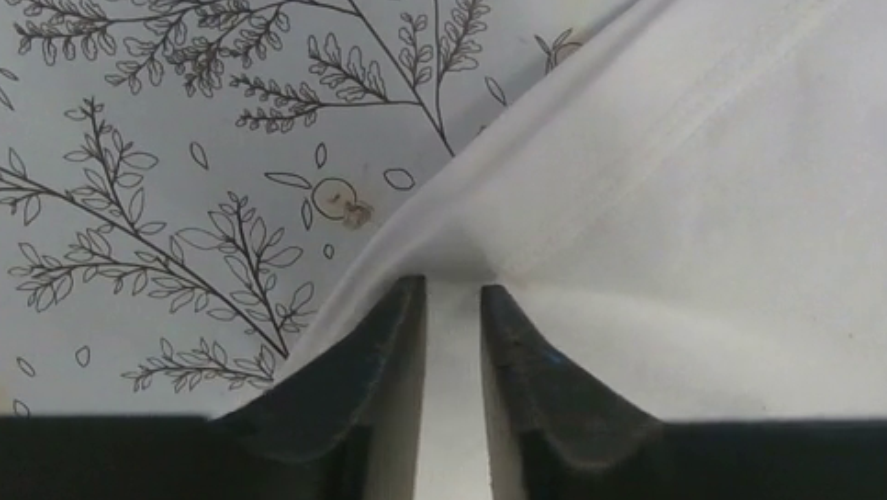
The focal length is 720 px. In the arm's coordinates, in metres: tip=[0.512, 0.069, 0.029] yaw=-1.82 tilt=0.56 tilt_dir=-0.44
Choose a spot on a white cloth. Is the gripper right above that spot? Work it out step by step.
White cloth: pixel (775, 204)
Where the gripper would land: (448, 287)
Gap right in the picture ~ 0.070 m
Gap up in the picture ~ 0.018 m
Picture right, in the arm's axes = (cos(yaw), sin(yaw)) = (cos(-1.82), sin(-1.82)) = (-0.247, -0.969)
Picture up, in the arm's axes = (-sin(yaw), cos(yaw)) = (0.969, -0.247)
Move = gap right * picture right + gap up * picture up = 0.070 * (-0.247, -0.969) + 0.018 * (0.969, -0.247) = (0.000, -0.072) m
Goal = tip + move = (0.512, 0.069) + (0.000, -0.072) = (0.512, -0.003) m
Distance to move = sqrt(0.000**2 + (-0.072)**2) = 0.072 m
Lined up (within 0.02 m)? 0.072 >= 0.02, so no
